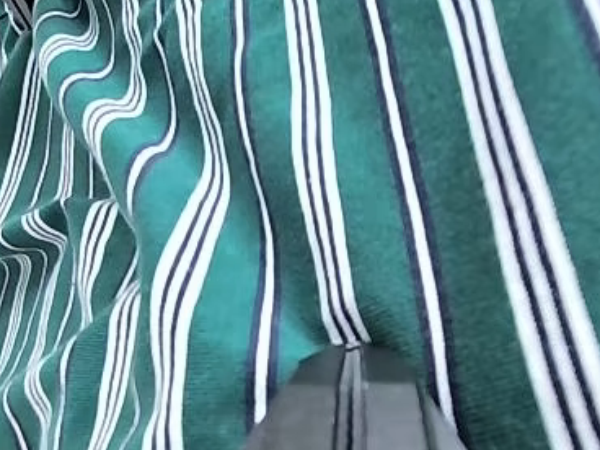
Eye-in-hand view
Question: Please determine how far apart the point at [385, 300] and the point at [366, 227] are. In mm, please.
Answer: Just about 16 mm.

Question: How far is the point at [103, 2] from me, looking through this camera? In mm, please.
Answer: Maybe 221 mm.

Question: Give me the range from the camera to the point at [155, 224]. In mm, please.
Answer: The point at [155, 224] sits about 129 mm away.

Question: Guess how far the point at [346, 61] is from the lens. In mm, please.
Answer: It's about 112 mm away.

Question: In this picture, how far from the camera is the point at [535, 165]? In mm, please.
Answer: Maybe 82 mm.

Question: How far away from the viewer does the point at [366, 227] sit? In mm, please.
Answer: The depth is 98 mm.

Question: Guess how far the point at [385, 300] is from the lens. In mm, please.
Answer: Somewhere near 90 mm.

